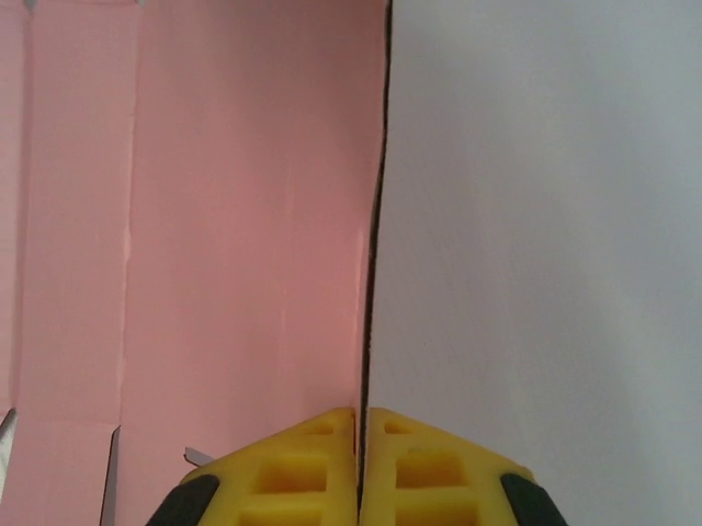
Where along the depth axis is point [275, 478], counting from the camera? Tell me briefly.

7.1 cm from the camera.

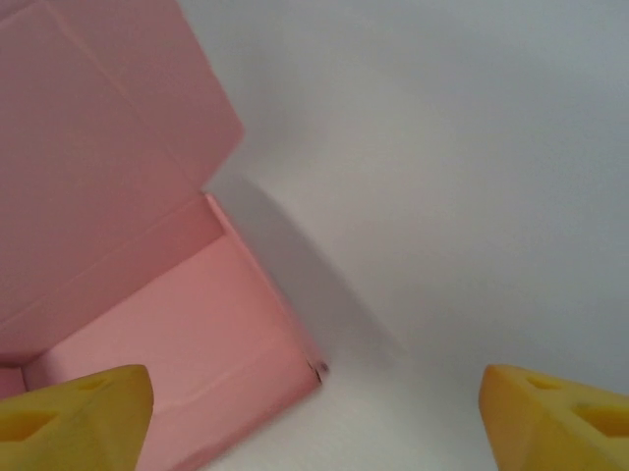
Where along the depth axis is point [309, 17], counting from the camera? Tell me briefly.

28.1 cm from the camera.

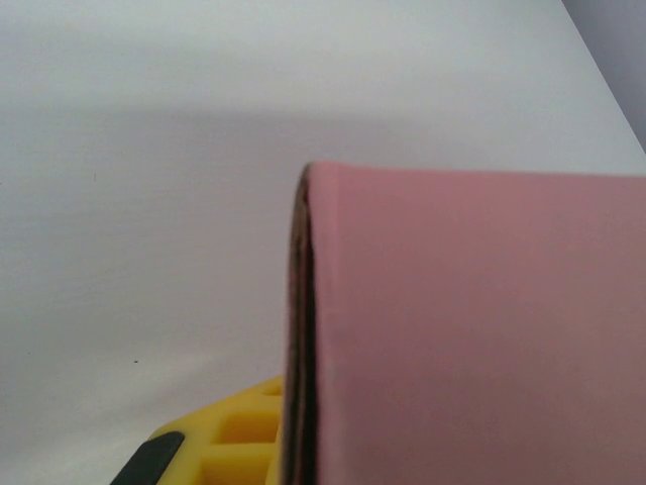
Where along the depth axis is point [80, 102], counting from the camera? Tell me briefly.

19.3 cm from the camera.

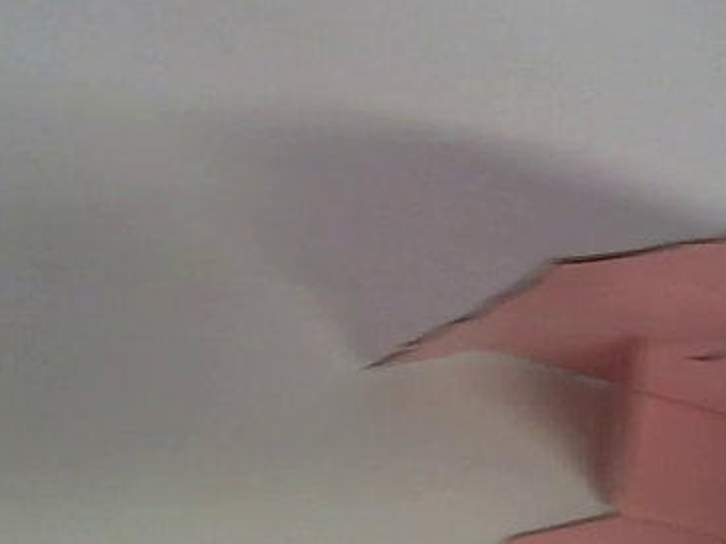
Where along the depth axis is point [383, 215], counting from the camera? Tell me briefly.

24.4 cm from the camera.

